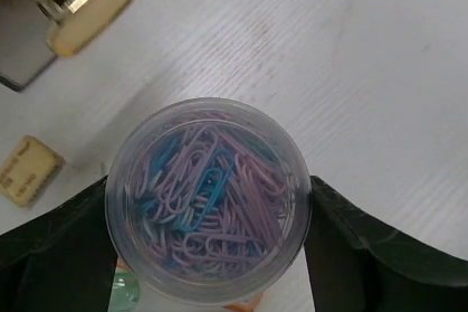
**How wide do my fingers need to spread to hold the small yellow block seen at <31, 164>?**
33 mm.

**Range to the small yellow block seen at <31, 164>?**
231 mm.

